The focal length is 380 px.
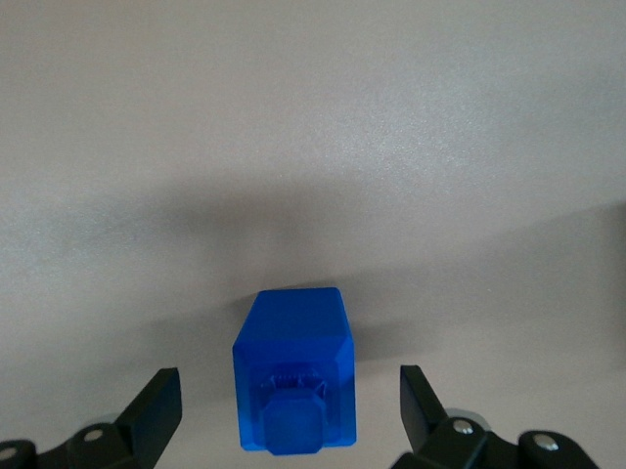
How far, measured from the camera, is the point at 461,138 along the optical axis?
200 mm

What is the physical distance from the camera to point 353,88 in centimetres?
19.7

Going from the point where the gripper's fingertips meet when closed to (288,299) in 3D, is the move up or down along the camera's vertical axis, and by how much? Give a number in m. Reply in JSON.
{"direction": "up", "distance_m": 0.020}

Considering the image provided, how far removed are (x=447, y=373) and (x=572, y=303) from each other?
0.081 meters

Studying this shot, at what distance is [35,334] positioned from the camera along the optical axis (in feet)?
0.706

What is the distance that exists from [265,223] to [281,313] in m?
0.053

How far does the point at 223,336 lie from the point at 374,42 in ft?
0.589

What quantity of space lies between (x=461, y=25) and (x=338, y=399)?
18.9cm

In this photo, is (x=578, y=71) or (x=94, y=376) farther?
(x=94, y=376)

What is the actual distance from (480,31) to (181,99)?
0.524 feet

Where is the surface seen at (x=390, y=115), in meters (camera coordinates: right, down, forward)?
(0.039, -0.063, 0.198)

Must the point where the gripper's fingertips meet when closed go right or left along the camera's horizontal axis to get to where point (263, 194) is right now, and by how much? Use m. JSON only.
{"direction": "left", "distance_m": 0.019}

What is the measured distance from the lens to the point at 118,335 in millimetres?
215

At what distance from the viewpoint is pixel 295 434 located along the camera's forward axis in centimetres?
13.1

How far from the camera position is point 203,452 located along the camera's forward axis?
223 millimetres

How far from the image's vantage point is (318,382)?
0.140 m

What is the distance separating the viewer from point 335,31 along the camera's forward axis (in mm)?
193

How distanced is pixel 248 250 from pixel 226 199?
0.030 m

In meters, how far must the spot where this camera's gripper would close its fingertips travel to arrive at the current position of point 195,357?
0.088

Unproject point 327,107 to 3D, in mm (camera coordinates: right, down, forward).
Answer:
(5, -67, 198)

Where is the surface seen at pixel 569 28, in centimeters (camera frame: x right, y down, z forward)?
(13.0, -10.7, 19.2)

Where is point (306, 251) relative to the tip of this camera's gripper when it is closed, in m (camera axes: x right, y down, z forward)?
(0.004, -0.044, 0.053)

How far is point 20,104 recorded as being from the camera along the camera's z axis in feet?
0.653
